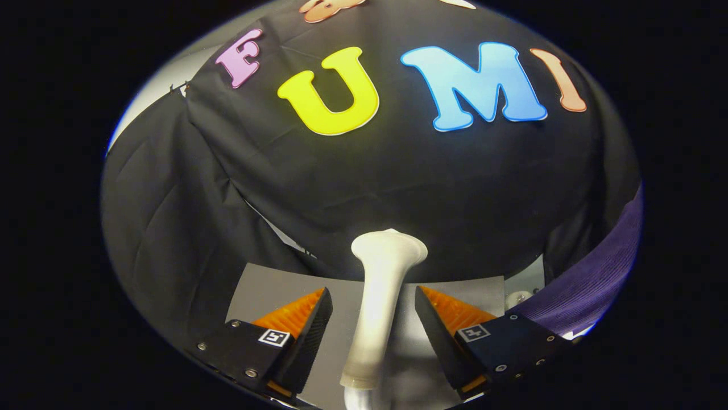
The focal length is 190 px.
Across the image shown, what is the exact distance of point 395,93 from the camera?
414 mm

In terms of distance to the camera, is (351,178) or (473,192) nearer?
(473,192)

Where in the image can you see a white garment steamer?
(380, 296)

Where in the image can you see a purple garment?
(591, 279)

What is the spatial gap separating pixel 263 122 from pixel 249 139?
0.345ft

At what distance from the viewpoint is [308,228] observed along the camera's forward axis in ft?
2.813

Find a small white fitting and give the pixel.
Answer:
(519, 296)

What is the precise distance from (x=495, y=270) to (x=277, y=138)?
119.9 cm

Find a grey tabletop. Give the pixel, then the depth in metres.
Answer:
[267, 285], 0.305 metres

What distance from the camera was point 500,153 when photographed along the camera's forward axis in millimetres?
417

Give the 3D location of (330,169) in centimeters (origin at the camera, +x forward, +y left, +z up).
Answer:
(64.1, 14.1, 17.8)

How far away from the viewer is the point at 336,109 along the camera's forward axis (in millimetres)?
482

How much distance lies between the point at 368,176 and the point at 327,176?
155mm

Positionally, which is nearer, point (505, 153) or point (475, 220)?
point (505, 153)

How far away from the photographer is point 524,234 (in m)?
0.580

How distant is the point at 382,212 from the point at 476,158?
0.397 metres

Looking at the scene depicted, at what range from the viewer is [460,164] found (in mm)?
495

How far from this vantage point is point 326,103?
470 mm

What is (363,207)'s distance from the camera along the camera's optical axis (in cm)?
71.7

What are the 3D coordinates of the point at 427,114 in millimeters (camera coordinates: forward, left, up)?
(435, -163, 313)

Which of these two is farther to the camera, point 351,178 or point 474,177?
point 351,178
